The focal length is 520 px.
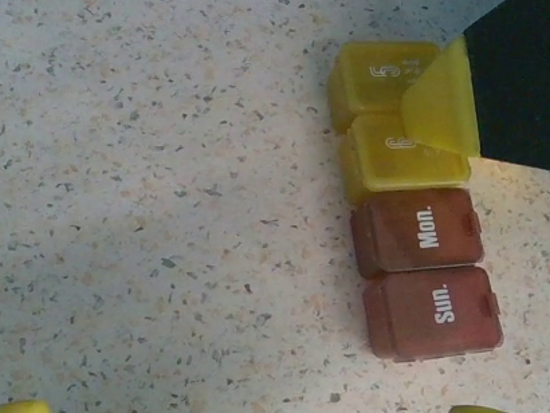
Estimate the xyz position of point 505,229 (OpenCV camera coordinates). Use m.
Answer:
(0.092, 0.010, 0.214)

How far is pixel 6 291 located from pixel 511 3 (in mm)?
174

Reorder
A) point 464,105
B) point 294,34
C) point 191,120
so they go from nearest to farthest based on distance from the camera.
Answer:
point 464,105, point 191,120, point 294,34

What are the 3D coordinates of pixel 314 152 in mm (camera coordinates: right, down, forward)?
(15, -21, 208)

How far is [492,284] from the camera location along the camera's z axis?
20.5 centimetres

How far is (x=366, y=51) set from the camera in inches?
7.79

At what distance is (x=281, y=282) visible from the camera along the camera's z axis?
0.187 metres

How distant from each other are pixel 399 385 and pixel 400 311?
32 mm

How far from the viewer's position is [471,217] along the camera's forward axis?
186mm

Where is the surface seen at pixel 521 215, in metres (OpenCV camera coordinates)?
(0.100, 0.004, 0.218)

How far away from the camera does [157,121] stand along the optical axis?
0.198 meters

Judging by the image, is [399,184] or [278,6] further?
[278,6]

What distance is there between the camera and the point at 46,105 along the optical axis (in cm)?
19.0

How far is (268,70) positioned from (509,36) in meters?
0.095

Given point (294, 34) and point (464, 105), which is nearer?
point (464, 105)

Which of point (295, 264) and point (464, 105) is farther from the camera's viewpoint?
point (295, 264)

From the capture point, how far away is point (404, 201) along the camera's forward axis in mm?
183

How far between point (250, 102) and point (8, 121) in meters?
0.090

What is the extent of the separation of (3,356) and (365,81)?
0.155m

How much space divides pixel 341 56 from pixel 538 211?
10.4 centimetres

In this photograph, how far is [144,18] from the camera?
0.211 meters

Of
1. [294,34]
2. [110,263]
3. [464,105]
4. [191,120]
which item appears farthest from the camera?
[294,34]

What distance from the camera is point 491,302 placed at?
0.584ft
